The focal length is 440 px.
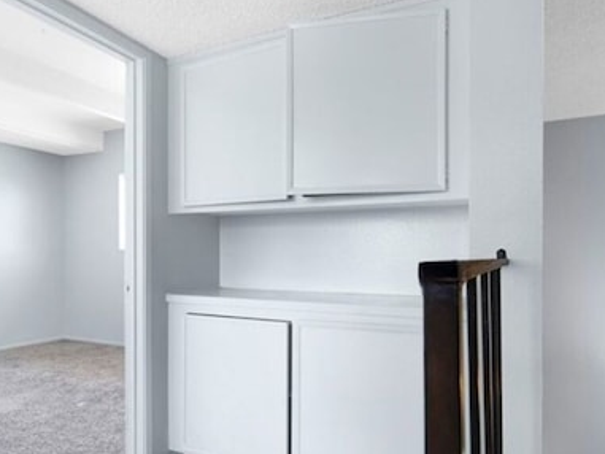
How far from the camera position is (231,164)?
2.20 meters

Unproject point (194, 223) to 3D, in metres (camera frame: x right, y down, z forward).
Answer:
(-0.60, -0.02, 2.52)

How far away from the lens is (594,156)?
3.11 m

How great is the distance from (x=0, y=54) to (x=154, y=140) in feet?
5.67

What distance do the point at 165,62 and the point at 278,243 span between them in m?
1.13

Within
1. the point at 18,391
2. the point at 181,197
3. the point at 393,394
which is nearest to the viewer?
the point at 393,394

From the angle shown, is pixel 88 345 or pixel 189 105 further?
pixel 88 345

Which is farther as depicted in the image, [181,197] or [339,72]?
[181,197]

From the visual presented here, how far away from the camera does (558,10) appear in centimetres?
177

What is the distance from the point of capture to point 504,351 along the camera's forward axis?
4.25ft

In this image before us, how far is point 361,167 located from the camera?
5.98 feet

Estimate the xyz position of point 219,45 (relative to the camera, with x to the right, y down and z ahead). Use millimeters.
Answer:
(-399, -887, 2237)

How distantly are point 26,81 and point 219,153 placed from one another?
7.61 feet

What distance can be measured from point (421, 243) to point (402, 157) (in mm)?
562

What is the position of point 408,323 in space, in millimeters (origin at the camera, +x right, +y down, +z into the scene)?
(429, 386, 1712)

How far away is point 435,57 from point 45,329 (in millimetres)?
5577

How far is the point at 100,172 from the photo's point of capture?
5.45 metres

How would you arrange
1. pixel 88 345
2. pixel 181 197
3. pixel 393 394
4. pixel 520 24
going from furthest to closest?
1. pixel 88 345
2. pixel 181 197
3. pixel 393 394
4. pixel 520 24

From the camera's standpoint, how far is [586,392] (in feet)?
9.73

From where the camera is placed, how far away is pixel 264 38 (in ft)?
6.99

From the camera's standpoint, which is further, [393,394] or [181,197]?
[181,197]

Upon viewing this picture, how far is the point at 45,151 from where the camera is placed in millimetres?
5581

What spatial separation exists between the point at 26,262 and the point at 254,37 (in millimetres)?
4600
